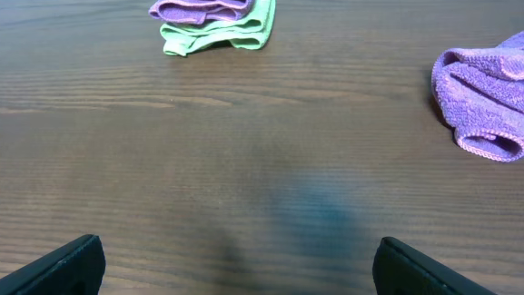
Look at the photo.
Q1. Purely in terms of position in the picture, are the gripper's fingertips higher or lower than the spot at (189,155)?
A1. lower

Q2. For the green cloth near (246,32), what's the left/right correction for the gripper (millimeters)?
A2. 14 mm to the right

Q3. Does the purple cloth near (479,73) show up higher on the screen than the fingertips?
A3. yes

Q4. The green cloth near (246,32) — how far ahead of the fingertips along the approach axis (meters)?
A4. 0.315 m

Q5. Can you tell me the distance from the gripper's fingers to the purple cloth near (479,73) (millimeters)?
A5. 276 mm

